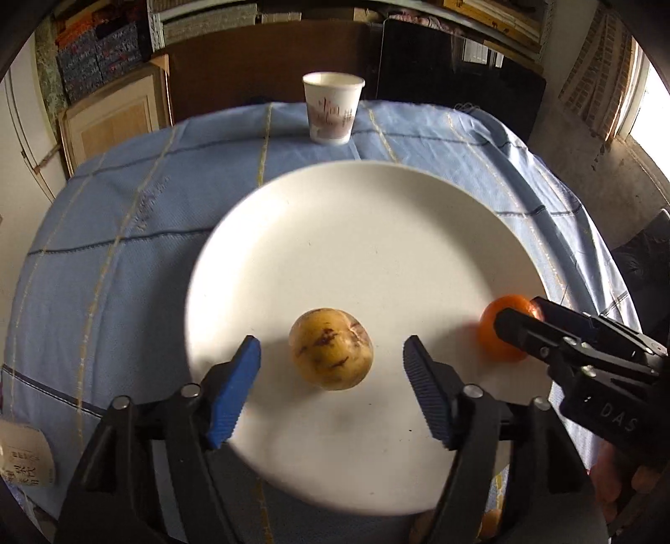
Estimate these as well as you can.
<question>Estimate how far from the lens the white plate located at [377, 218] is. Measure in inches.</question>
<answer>8.4</answer>
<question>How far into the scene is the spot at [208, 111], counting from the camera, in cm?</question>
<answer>82.9</answer>
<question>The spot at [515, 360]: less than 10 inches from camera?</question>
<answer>Yes.</answer>
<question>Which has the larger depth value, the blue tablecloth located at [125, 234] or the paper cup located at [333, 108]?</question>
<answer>paper cup</answer>
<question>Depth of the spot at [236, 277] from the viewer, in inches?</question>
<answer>6.4</answer>
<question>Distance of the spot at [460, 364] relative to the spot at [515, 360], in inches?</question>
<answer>1.6</answer>
